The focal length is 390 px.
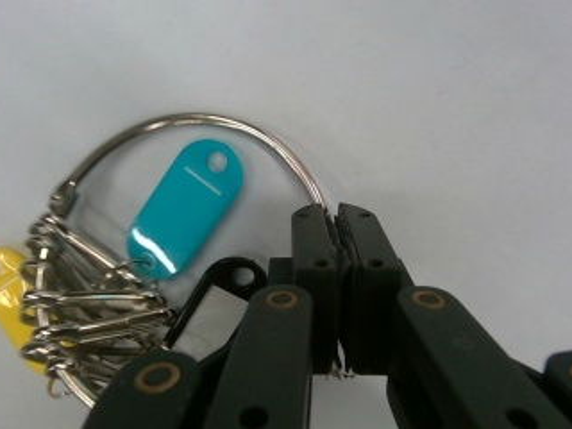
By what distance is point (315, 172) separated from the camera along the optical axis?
11.9 centimetres

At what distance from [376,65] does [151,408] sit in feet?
0.338

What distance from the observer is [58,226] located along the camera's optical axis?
122mm

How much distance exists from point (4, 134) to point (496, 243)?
159mm

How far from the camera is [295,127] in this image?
0.118 meters

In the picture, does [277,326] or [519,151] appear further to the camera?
[519,151]

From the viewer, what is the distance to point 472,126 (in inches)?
4.48

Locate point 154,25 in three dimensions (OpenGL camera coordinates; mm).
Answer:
(-39, 56, -116)

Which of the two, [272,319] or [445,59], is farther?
[445,59]

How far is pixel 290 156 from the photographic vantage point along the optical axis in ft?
0.390

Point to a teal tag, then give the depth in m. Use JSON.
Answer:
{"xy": [186, 210], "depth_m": 0.115}

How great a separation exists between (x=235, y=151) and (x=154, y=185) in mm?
28

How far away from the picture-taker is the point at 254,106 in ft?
0.386

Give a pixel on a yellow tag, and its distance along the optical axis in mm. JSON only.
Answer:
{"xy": [0, 286], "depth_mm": 125}

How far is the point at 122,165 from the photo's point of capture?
4.86 inches

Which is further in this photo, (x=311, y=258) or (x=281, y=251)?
(x=281, y=251)

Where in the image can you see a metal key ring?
(179, 118)

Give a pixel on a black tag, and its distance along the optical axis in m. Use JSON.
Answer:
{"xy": [218, 290], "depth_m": 0.097}

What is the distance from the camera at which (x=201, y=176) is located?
0.375ft

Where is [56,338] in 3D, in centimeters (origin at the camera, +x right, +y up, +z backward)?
(-7.0, -3.8, -12.0)

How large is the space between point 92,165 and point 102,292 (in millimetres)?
40
